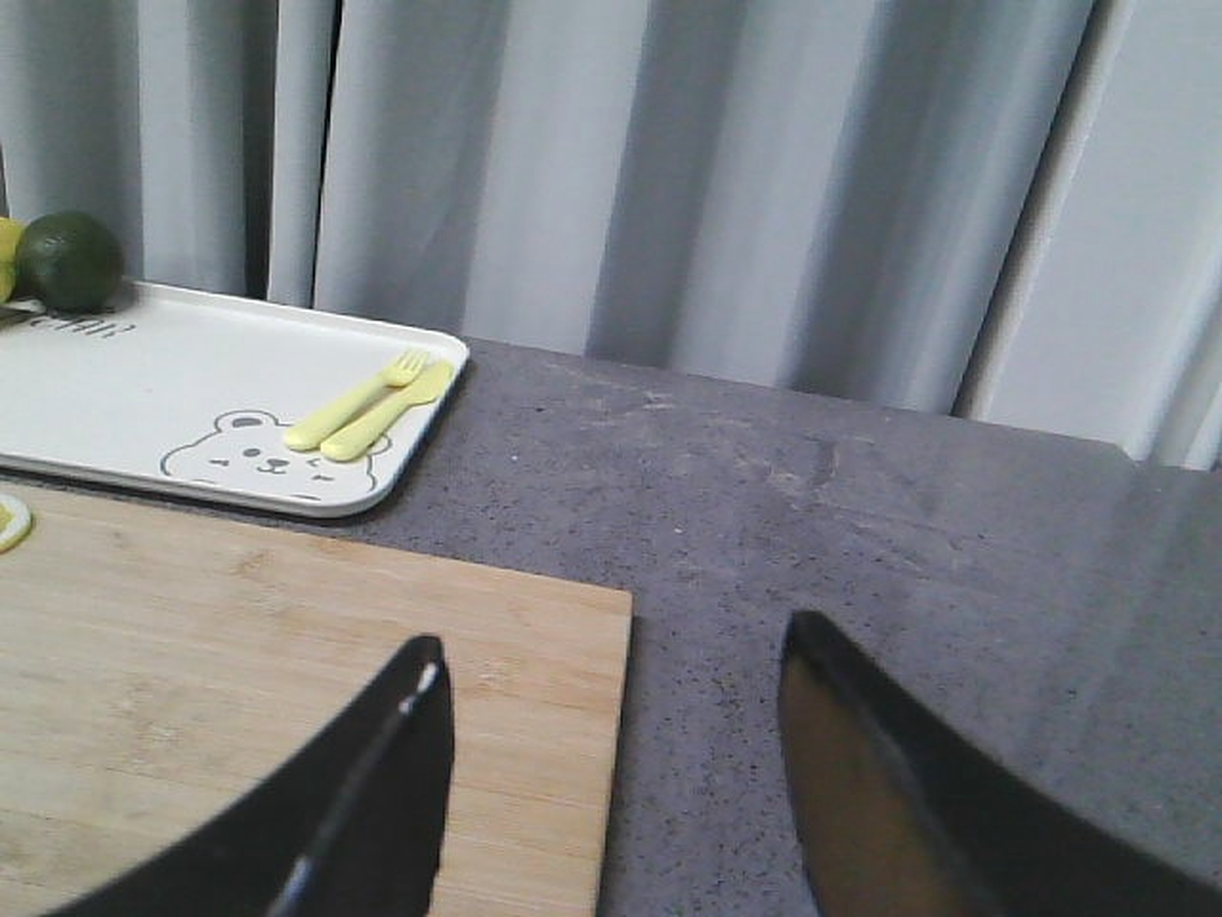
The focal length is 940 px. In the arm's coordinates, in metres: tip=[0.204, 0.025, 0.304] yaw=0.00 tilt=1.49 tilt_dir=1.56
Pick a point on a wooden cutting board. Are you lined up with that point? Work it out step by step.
Wooden cutting board: pixel (180, 648)
Spot straight below the gripper: below the picture
Gap right in the picture ≈ -0.156 m
Gap up in the picture ≈ 0.209 m
Picture right, in the arm's axes = (cos(yaw), sin(yaw)) = (cos(0.00), sin(0.00)) = (1.000, 0.000)
Picture up, in the arm's axes = (-sin(yaw), cos(yaw)) = (0.000, 1.000)
Move = gap right * picture right + gap up * picture up = -0.156 * (1.000, 0.000) + 0.209 * (0.000, 1.000) = (-0.156, 0.209) m
Target = tip + move = (0.204, 0.025) + (-0.156, 0.209) = (0.048, 0.234) m
Length of the move = sqrt((-0.156)^2 + 0.209^2) = 0.261 m
Lined up (within 0.02 m)? 0.261 >= 0.02, so no
